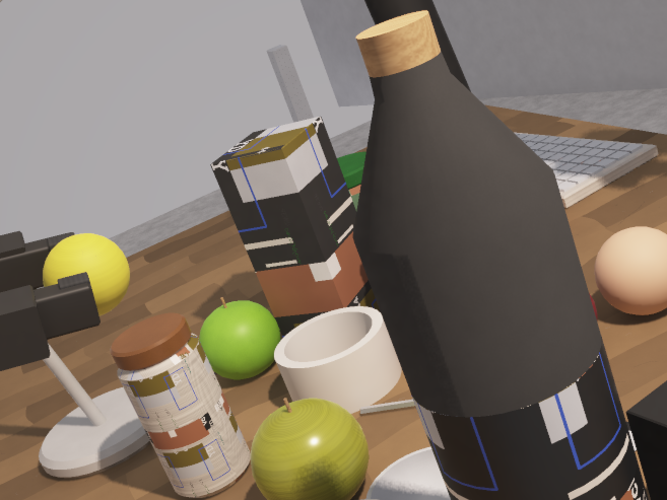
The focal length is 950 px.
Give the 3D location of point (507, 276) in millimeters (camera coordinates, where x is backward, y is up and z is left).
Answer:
(-367, -10, -67)

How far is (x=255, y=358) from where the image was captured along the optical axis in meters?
0.833

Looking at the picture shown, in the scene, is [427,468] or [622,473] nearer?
[622,473]

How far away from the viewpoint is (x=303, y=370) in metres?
0.735

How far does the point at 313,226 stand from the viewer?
806mm

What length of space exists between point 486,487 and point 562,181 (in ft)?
2.068

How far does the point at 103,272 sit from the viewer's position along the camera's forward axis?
0.465 meters

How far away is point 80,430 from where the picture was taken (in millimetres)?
845

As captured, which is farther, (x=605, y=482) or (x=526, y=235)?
(x=605, y=482)

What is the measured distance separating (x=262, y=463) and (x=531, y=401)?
10.64 inches

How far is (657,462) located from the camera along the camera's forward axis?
1.566ft

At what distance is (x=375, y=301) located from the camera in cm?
87.9

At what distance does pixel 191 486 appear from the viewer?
698 millimetres

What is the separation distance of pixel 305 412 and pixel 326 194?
261mm

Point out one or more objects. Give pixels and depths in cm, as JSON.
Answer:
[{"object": "ball", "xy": [93, 262], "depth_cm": 46.4}, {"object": "jar", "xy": [181, 405], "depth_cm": 67.4}]

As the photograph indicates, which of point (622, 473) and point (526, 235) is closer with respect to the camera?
point (526, 235)

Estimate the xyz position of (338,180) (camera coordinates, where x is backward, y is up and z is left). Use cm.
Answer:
(-85.1, 6.3, -0.5)

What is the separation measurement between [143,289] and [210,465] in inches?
21.36
